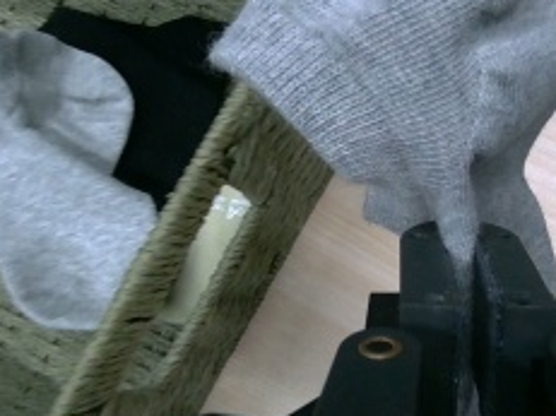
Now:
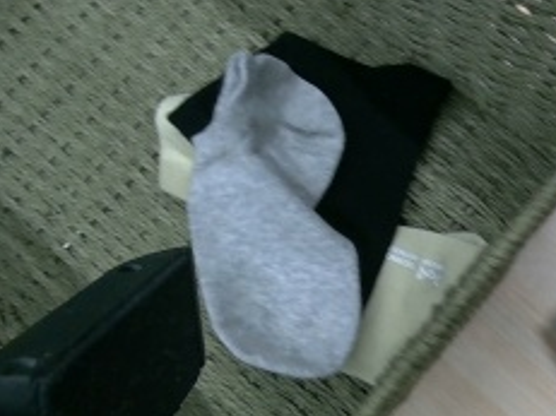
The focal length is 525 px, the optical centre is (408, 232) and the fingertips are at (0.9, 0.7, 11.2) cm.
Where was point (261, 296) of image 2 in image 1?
[71, 267]
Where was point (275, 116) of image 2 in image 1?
[54, 90]
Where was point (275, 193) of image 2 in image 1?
[55, 161]
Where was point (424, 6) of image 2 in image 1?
out of view
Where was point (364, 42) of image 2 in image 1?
[152, 5]
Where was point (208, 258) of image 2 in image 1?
[5, 239]
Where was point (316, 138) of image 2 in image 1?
[104, 104]
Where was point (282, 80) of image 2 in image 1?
[53, 53]
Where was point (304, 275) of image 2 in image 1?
[107, 236]
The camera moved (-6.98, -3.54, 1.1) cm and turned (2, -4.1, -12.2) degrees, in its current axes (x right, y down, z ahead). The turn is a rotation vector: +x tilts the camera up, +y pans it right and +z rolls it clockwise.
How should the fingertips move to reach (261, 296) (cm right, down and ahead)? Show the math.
In image 1: (71, 267)
Lens distortion: small
With the camera's turn undone = (71, 267) rotated by (-2, 4.1, 12.2) degrees = (120, 218)
Shift in x = 120 − 261 = -141 px
Pixels from centre = 120 − 408 = -288 px
Depth = (focal length × move right − pixels from centre × move ahead) ÷ shift = (525 × (-6.98) − (-288) × 1.1) ÷ (-141) = (-3664.5 − (-316.8)) ÷ (-141) = -3347.7 ÷ (-141) = 23.7 cm
Right of the camera = (x − centre x) × depth ÷ focal length = (261 − 408) × 23.7 ÷ 525 = -6.6 cm
Down from the camera = (y − centre y) × depth ÷ focal length = (296 − 232) × 23.7 ÷ 525 = 2.9 cm
From the fingertips = (right, down, depth) − fingertips = (-6.6, 2.9, 23.7) − (0.9, 0.7, 11.2) = (-7.5, 2.2, 12.5) cm
Would the fingertips close on that exact spot? no
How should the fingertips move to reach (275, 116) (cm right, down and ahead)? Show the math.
In image 1: (54, 90)
Lens distortion: small
With the camera's turn undone = (54, 90) rotated by (-2, 4.1, 12.2) degrees = (143, 51)
Shift in x = 143 − 275 = -132 px
Pixels from centre = 143 − 408 = -265 px
Depth = (focal length × move right − pixels from centre × move ahead) ÷ shift = (525 × (-6.98) − (-265) × 1.1) ÷ (-132) = (-3664.5 − (-291.5)) ÷ (-132) = -3373 ÷ (-132) = 25.6 cm
Right of the camera = (x − centre x) × depth ÷ focal length = (275 − 408) × 25.6 ÷ 525 = -6.5 cm
Down from the camera = (y − centre y) × depth ÷ focal length = (116 − 232) × 25.6 ÷ 525 = -5.7 cm
From the fingertips = (right, down, depth) − fingertips = (-6.5, -5.7, 25.6) − (0.9, 0.7, 11.2) = (-7.4, -6.4, 14.4) cm
Would the fingertips close on that exact spot? no
